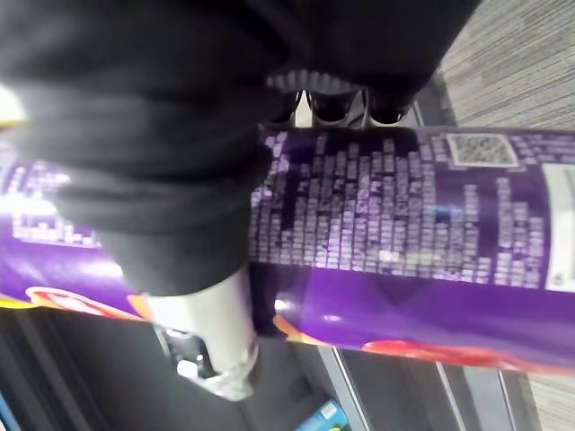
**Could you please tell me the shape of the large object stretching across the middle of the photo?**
A long cylinder

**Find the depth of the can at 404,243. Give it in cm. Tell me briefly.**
Estimated at 7.4 cm.

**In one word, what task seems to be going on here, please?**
Grasping

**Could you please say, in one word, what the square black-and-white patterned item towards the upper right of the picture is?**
Code

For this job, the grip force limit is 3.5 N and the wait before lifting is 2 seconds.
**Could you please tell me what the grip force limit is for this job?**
The grip force limit is 3.5 N.

